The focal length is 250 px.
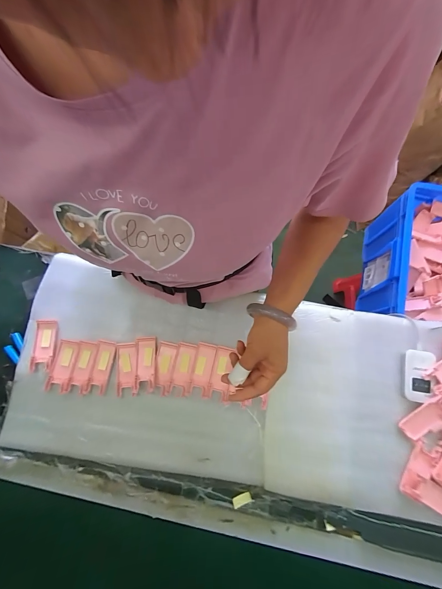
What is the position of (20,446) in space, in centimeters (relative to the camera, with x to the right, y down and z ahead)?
(-37.1, 28.1, 47.0)

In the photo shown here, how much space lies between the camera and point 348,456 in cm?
45.9

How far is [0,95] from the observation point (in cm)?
17.8

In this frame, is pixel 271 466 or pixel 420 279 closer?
pixel 271 466

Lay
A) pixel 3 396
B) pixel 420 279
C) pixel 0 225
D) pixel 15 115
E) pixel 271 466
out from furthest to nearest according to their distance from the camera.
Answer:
pixel 0 225 → pixel 420 279 → pixel 3 396 → pixel 271 466 → pixel 15 115

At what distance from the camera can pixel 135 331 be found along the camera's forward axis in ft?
1.719

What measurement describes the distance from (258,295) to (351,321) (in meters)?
0.198

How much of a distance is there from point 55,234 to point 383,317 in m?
0.592

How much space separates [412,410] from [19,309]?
32.80 inches

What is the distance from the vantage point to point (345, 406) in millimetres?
483

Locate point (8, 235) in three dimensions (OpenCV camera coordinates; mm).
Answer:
(-910, -252, 1080)

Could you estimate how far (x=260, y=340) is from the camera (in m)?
0.330

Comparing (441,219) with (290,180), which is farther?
(441,219)

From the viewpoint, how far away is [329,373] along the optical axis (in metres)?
0.501

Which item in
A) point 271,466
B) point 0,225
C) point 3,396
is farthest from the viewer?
point 0,225

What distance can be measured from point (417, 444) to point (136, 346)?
56.2cm

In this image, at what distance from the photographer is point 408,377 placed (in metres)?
0.485

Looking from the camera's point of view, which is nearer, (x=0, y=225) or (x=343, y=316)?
(x=343, y=316)

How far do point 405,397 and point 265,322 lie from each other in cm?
36.7

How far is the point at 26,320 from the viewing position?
520 millimetres

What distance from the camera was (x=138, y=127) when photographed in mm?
168

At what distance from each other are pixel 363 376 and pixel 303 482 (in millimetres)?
224

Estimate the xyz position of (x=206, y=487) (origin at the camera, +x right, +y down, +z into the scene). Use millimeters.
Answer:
(-27, 354, 463)
